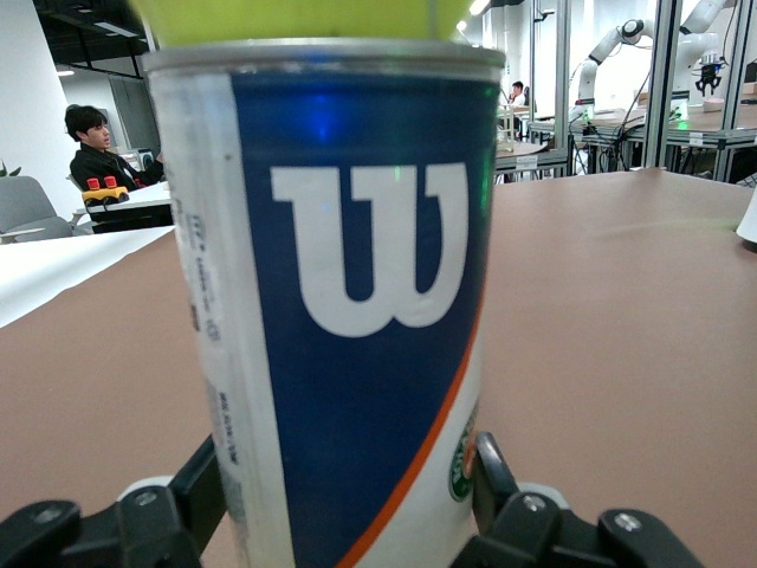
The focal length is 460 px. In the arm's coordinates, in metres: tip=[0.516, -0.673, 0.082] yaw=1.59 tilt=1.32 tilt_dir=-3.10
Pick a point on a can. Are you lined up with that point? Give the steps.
Can: pixel (329, 162)
Going straight down, the gripper lands: below the image
Gap right in the image ~ 0.015 m
Gap up in the image ~ -0.058 m (as if seen from straight overhead; perspective puts the point's pixel above the landing spot)
Image right, in the arm's axes = (cos(yaw), sin(yaw)) = (cos(1.59), sin(1.59)) = (-0.019, 1.000)
Image up, in the arm's axes = (-sin(yaw), cos(yaw)) = (-1.000, -0.019)
Move = gap right * image right + gap up * image up = 0.015 * (-0.019, 1.000) + (-0.058) * (-1.000, -0.019) = (0.058, 0.016) m
Goal = tip + move = (0.516, -0.673) + (0.058, 0.016) = (0.574, -0.657) m
Length of the move = sqrt(0.058**2 + 0.016**2) = 0.060 m
Lined up (within 0.02 m)? 0.060 >= 0.02, so no
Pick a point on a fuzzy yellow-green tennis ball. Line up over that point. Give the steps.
Fuzzy yellow-green tennis ball: pixel (180, 23)
Going straight down, the gripper lands: below the image
Gap right in the image ~ -0.008 m
Gap up in the image ~ -0.048 m (as if seen from straight overhead; perspective puts the point's pixel above the landing spot)
Image right, in the arm's axes = (cos(yaw), sin(yaw)) = (cos(1.59), sin(1.59)) = (-0.019, 1.000)
Image up, in the arm's axes = (-sin(yaw), cos(yaw)) = (-1.000, -0.019)
Move = gap right * image right + gap up * image up = -0.008 * (-0.019, 1.000) + (-0.048) * (-1.000, -0.019) = (0.048, -0.007) m
Goal = tip + move = (0.516, -0.673) + (0.048, -0.007) = (0.564, -0.680) m
Length of the move = sqrt(0.048**2 + (-0.007)**2) = 0.049 m
Lined up before moving (within 0.02 m)? 0.049 >= 0.02, so no
